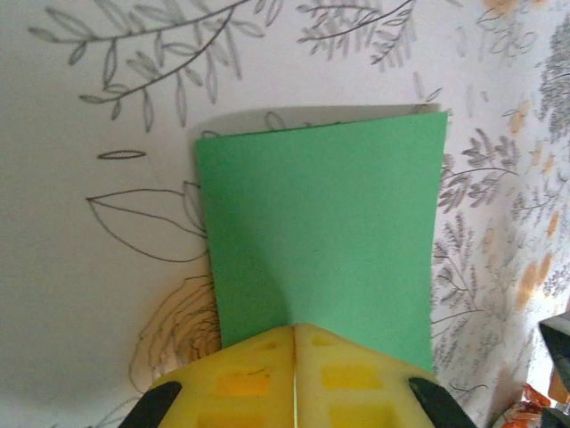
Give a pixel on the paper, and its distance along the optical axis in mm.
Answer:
(321,223), 90 mm

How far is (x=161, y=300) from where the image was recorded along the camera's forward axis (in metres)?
0.07

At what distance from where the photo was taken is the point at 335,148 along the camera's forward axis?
0.09 metres

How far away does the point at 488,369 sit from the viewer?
0.24m

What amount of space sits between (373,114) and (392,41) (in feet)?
0.07

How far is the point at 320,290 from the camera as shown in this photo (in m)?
0.10

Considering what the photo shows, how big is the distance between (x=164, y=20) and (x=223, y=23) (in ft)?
0.04

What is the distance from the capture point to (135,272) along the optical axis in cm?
6.8

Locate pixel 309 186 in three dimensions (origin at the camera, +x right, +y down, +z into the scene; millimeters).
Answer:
(5, -7, 85)

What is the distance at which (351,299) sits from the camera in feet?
0.35

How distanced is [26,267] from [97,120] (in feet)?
0.09

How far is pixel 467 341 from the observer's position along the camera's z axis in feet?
0.65

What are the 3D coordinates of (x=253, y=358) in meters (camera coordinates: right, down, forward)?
(-0.007, 0.030, 0.072)

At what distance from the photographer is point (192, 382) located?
0.06m

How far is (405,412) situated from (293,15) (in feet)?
0.27

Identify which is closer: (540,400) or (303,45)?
(303,45)

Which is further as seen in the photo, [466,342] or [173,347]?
[466,342]

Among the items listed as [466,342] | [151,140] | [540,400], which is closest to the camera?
[151,140]
